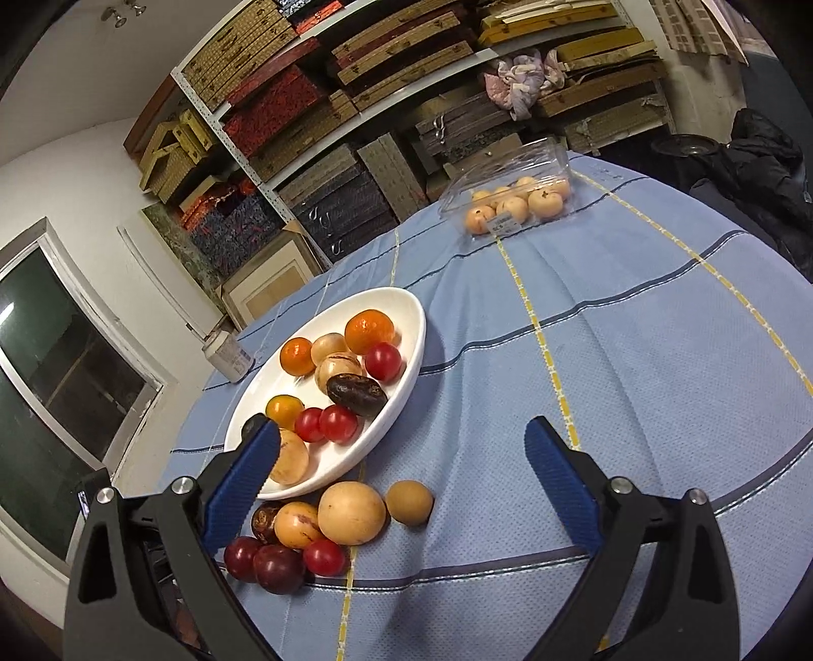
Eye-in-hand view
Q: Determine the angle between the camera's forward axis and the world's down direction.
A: ~58°
